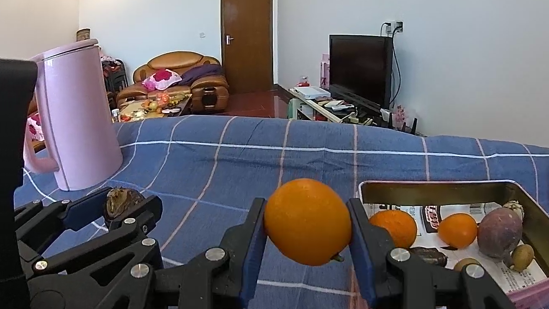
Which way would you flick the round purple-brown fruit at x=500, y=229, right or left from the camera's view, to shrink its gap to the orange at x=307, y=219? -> left
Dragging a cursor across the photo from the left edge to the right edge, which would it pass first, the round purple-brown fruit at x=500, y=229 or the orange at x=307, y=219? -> the orange
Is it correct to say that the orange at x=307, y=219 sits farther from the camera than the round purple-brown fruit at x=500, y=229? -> no
